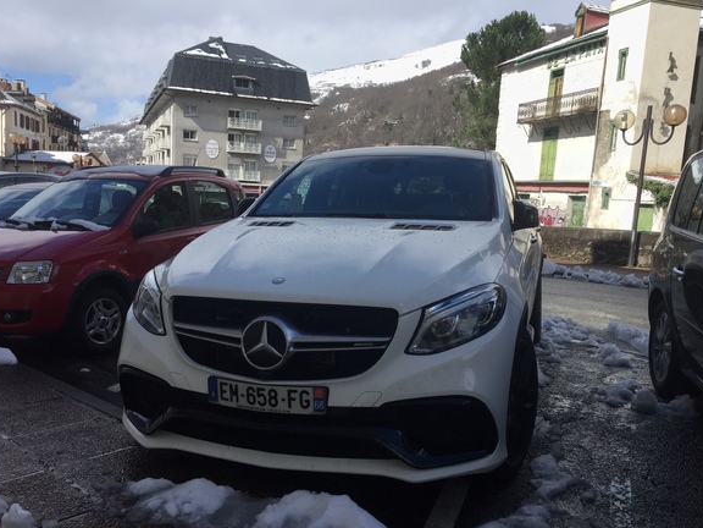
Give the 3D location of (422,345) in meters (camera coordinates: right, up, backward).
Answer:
(0.29, -0.33, -2.60)

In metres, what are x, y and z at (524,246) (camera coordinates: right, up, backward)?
(1.08, 0.11, -3.99)

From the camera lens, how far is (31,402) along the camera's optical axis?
414 centimetres

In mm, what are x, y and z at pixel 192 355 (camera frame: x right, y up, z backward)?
(-703, -401, -2824)

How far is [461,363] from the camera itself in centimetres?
258

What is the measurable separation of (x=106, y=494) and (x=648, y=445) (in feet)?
9.65

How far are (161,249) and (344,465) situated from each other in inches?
155

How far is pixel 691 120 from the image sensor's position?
2966cm

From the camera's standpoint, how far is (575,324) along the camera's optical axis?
727cm

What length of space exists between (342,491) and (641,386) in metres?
2.98

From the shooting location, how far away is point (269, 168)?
62.0m

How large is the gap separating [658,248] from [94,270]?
174 inches

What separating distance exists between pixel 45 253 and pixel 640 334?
5.73 metres

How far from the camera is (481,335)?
266 centimetres

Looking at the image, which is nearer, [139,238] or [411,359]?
[411,359]

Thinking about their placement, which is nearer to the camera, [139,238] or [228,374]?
[228,374]

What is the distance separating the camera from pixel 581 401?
4.46 metres

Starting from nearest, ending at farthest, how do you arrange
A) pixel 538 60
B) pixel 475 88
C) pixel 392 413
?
pixel 392 413, pixel 538 60, pixel 475 88

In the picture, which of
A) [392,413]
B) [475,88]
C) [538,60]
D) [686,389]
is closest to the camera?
[392,413]

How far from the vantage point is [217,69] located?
59.7 m

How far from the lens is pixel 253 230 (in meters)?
3.64

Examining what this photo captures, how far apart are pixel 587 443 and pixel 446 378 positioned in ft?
5.24

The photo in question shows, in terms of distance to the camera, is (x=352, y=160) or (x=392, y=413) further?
(x=352, y=160)
